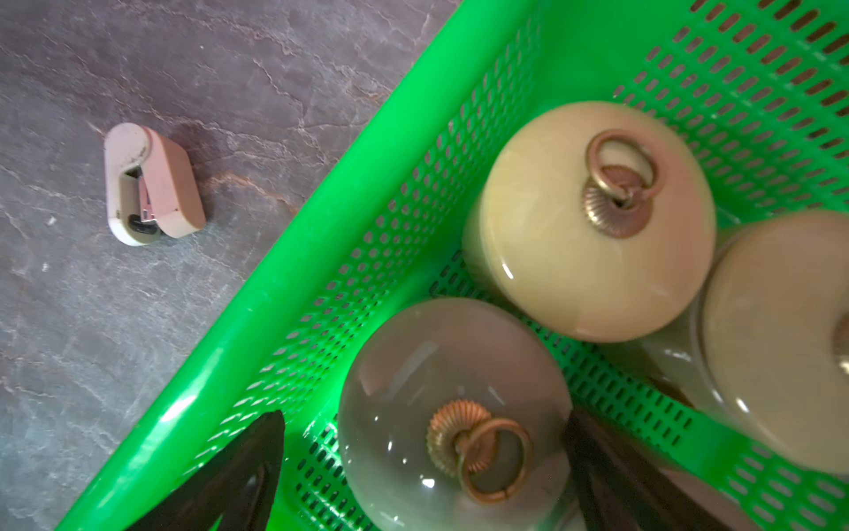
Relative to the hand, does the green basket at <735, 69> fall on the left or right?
right
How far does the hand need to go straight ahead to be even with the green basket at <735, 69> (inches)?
3.9
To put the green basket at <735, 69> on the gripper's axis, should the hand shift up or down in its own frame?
up
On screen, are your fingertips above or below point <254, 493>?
above
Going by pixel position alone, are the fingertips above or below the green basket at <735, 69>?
below
